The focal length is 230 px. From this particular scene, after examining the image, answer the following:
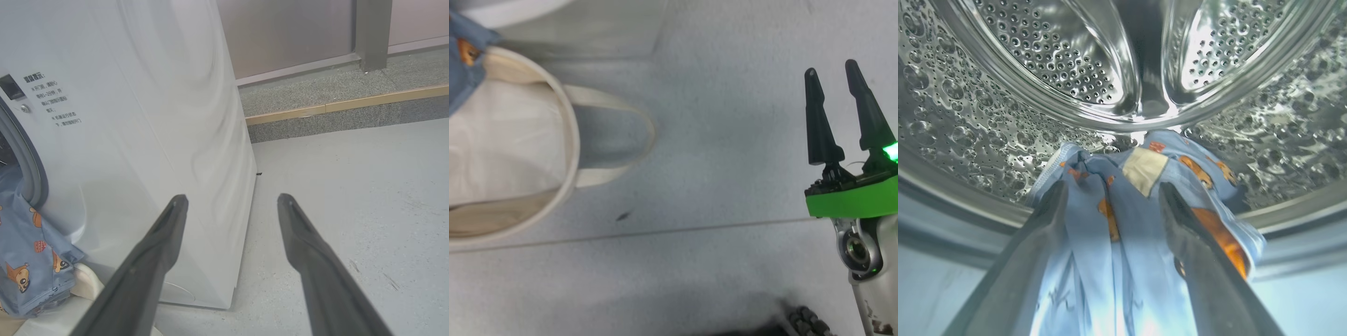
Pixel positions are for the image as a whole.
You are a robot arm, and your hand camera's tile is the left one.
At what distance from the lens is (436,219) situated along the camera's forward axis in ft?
1.539

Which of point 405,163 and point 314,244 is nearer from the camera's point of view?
point 314,244

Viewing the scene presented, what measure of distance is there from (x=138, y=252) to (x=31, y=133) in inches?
10.51

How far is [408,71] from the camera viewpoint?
2.584 feet

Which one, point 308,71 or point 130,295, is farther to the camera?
point 308,71

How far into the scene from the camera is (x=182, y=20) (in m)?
0.338

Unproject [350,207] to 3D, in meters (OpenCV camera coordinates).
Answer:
(0.313, 0.098, 0.557)

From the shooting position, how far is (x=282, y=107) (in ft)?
2.742

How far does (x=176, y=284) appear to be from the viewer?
1.267 ft

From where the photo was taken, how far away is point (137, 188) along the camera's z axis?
9.73 inches

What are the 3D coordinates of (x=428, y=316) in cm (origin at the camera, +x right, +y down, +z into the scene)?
(33.4, 24.5, 35.0)

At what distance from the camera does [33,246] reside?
36.0 cm

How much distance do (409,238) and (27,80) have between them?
0.649 meters

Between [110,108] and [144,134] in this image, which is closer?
[110,108]

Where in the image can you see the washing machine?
[146,117]

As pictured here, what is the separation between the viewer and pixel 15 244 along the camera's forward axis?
35.4 cm

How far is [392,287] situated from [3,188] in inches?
26.84

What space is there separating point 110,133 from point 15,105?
11.9 cm
